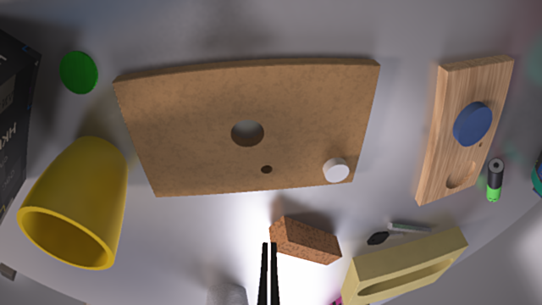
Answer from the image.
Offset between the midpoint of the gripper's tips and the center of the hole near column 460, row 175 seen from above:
18 centimetres
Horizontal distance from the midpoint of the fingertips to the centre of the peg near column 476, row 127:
15 centimetres
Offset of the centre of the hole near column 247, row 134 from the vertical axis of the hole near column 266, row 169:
3 centimetres
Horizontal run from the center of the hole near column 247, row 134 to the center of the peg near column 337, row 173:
6 centimetres
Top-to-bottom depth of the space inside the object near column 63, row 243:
6 centimetres
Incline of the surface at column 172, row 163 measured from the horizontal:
0 deg
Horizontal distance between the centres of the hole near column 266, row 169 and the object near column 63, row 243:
11 centimetres
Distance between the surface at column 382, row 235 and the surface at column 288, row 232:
12 centimetres
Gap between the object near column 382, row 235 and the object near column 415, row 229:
1 centimetre
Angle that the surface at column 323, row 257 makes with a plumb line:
90 deg
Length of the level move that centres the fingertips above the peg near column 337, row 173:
5 centimetres
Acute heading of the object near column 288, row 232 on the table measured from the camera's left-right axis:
39 deg
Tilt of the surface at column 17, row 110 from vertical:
0 deg
